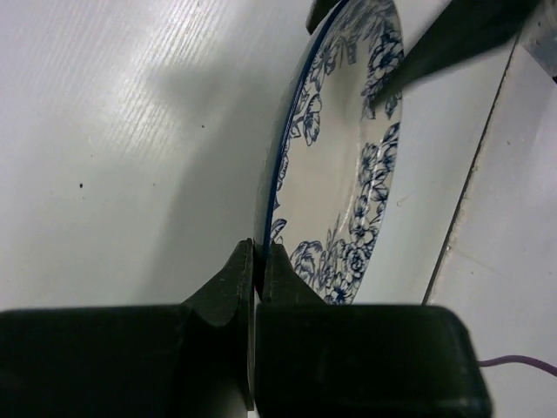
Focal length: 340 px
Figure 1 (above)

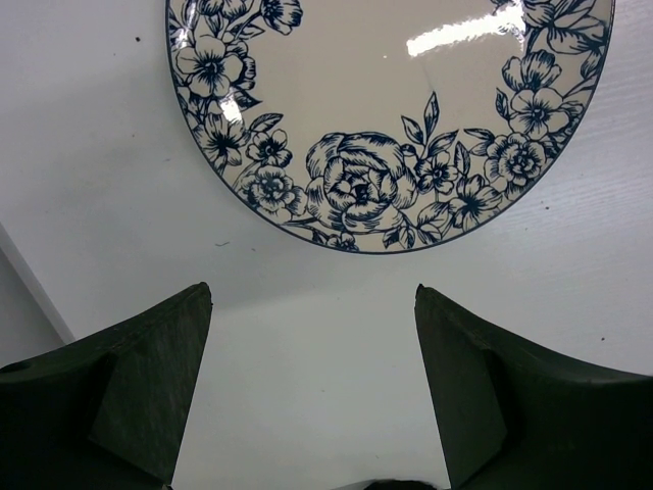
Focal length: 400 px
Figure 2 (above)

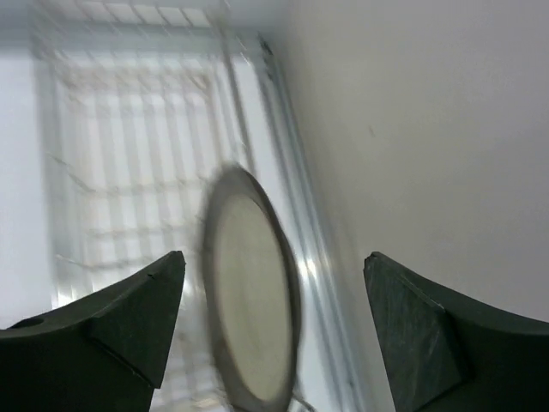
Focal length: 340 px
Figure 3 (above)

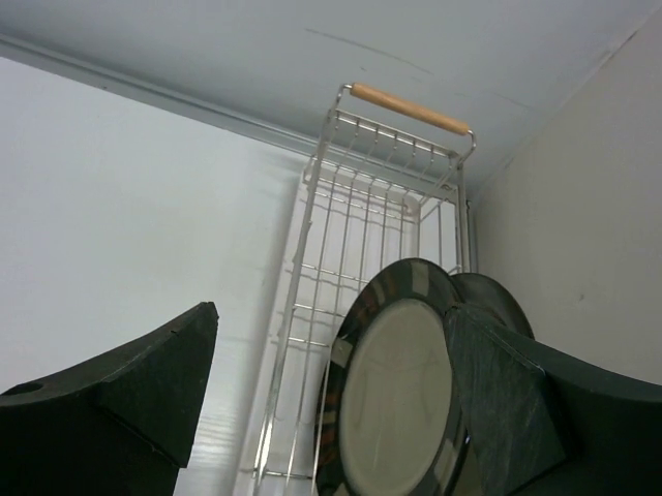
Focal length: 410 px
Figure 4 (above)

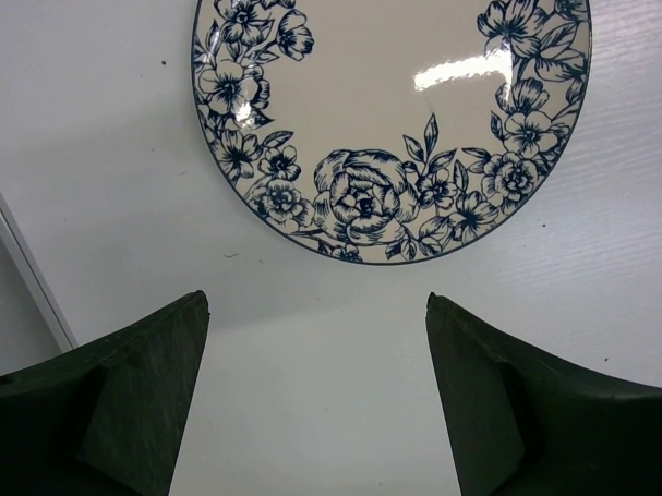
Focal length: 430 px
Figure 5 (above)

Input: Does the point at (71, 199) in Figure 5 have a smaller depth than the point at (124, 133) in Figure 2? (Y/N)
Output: N.
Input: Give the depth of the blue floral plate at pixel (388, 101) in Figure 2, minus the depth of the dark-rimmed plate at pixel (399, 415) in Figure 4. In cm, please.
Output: -9.0 cm.
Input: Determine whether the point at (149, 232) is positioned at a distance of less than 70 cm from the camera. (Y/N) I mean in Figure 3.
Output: Y.
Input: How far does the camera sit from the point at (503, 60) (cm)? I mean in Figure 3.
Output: About 25.1 cm.
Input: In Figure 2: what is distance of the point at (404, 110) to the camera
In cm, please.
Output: About 22.4 cm.
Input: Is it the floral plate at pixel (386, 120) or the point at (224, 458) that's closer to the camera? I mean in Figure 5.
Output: The floral plate at pixel (386, 120).
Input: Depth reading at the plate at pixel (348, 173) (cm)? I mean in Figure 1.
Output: About 23.4 cm.
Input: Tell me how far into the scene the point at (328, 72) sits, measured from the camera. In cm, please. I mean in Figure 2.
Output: About 21.8 cm.
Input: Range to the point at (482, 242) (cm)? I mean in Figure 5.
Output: About 28.3 cm.
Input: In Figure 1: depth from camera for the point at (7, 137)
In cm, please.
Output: About 22.9 cm.
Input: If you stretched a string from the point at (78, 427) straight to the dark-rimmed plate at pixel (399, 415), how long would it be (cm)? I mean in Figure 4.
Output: About 27.8 cm.
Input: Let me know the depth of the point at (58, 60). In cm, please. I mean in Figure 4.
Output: About 54.3 cm.
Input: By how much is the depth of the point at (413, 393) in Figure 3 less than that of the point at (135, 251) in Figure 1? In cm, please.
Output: 17.1 cm.
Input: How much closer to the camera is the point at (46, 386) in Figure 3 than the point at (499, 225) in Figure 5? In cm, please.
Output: 19.5 cm.
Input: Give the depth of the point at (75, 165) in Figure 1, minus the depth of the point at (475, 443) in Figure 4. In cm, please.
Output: 12.9 cm.
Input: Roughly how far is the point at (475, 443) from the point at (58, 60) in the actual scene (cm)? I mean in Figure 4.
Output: About 67.6 cm.
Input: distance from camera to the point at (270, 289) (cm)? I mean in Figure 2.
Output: About 27.8 cm.
